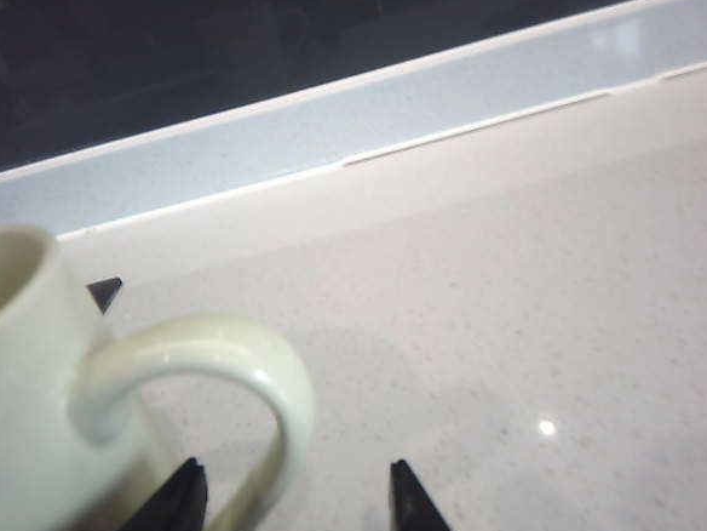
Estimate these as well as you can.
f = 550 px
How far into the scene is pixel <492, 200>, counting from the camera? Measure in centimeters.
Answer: About 29.9 centimetres
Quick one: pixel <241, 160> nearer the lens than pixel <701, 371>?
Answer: No
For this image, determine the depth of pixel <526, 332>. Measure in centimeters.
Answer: About 19.8 centimetres
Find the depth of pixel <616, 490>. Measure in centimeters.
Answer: About 13.8 centimetres
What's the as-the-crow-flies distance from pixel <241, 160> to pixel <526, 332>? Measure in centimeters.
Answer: About 26.0 centimetres
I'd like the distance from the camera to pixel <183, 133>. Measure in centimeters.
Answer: About 38.2 centimetres
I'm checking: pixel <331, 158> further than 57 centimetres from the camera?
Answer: No
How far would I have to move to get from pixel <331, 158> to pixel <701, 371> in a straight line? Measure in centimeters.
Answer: About 28.2 centimetres
